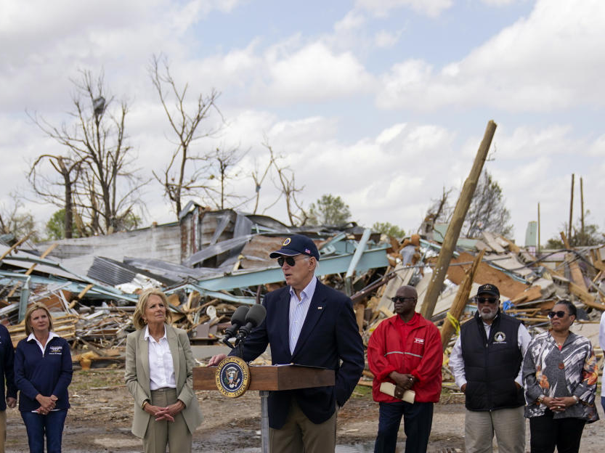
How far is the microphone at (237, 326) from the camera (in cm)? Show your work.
Opposite edges: (246, 305), (225, 344)
True size across the line of sight: about 24.8 cm
Size in the image = sqrt((246 - 225)^2 + (344 - 305)^2) = 44 px
Focal length: about 730 px
Depth = focal length * true size / size in the image = 730 * 24.8 / 44 = 411.5 cm
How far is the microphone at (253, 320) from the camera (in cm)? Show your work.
Opposite edges: (260, 304), (241, 340)
True size across the line of sight: about 23.1 cm
Size in the image = sqrt((260 - 241)^2 + (340 - 304)^2) = 41 px
Depth = focal length * true size / size in the image = 730 * 23.1 / 41 = 411.3 cm
